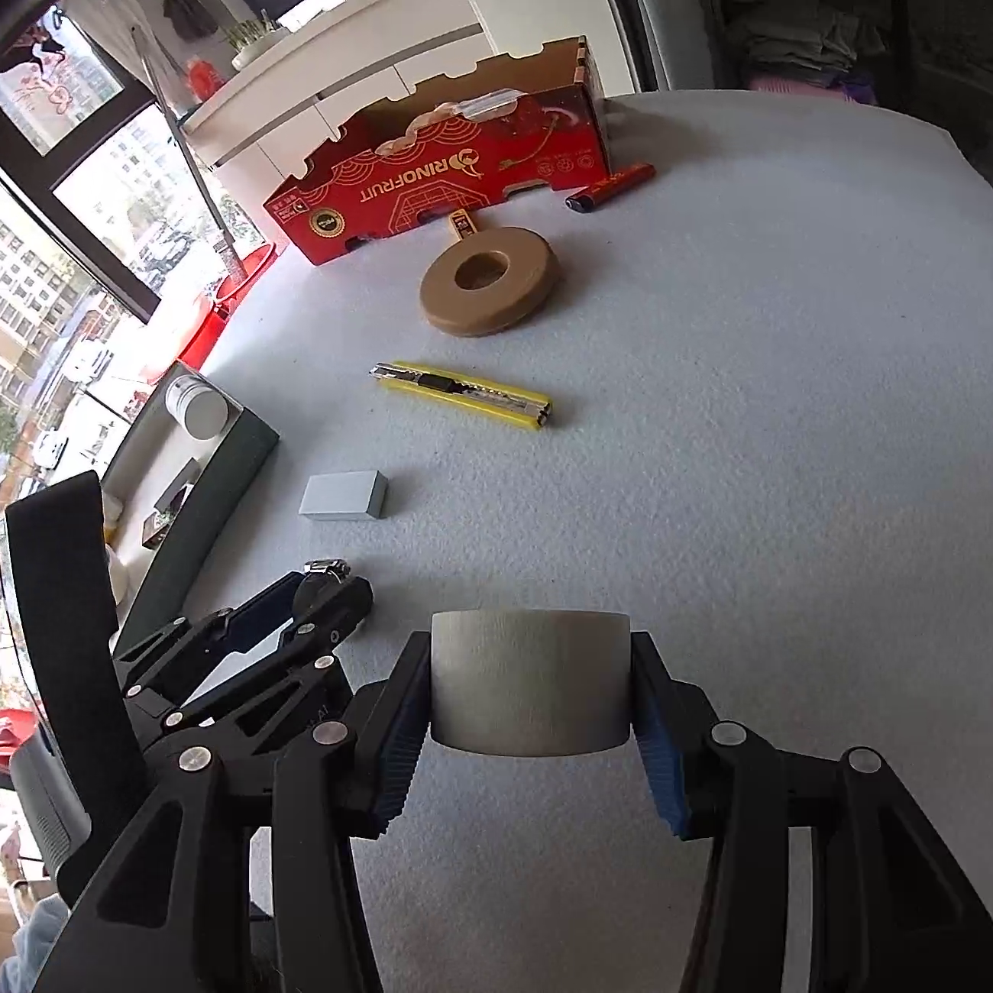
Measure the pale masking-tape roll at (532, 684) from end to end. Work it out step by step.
True size: about 4.3 cm
Opposite edges: (431, 683), (629, 683)
Apparent size = 629 - 431 = 198 px
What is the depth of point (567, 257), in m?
0.258
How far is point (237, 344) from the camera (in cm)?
36.5
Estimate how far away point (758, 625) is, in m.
0.152
